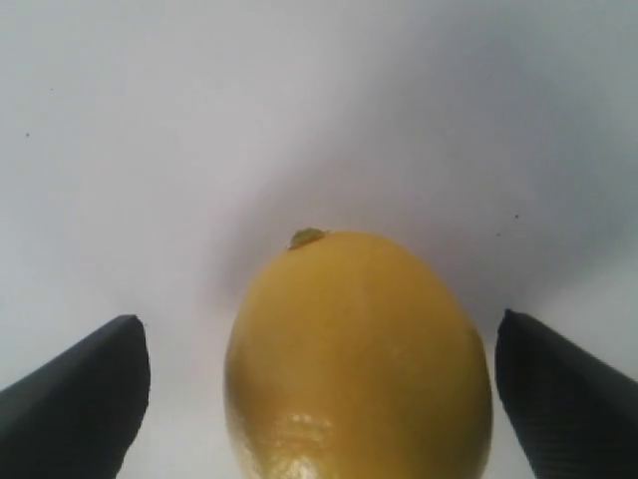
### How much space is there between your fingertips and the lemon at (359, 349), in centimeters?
Approx. 3.5 centimeters

